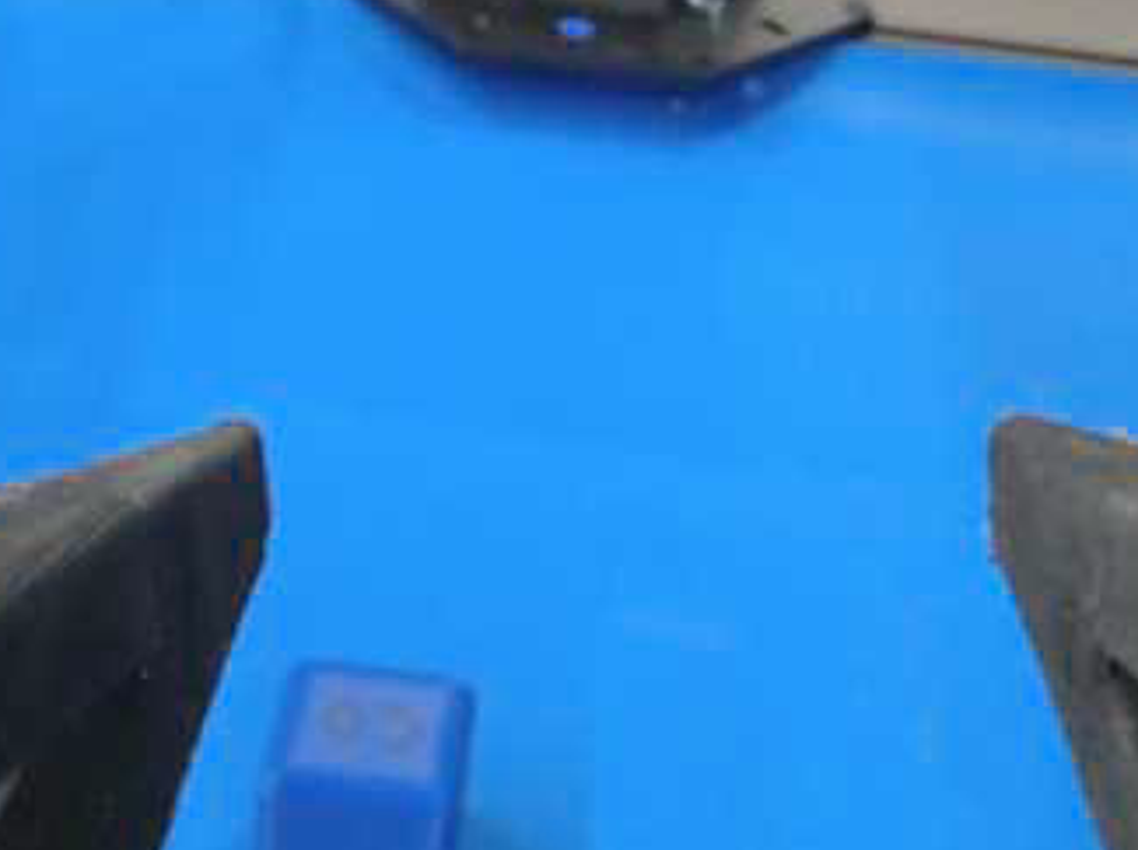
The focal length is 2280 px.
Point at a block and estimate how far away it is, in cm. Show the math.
Location: (369, 792)
Edges: (272, 787), (460, 812)
Span in the image = sqrt((460 - 272)**2 + (812 - 787)**2) = 190 px
Actual span ~ 3.7 cm
Depth = focal length * actual span / span in the image = 2280 * 3.7 / 190 = 44.4 cm
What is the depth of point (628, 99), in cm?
75.6
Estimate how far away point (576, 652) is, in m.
0.55
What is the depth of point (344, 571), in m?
0.56
